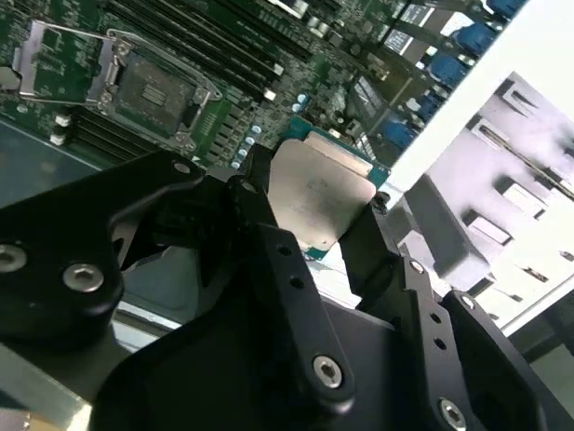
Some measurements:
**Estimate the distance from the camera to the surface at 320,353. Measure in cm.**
6.4 centimetres.

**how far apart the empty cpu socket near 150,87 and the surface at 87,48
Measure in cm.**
5.7 centimetres.

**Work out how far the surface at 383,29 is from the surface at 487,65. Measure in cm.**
15.2 centimetres.

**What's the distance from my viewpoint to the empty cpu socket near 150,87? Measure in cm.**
31.8 centimetres.

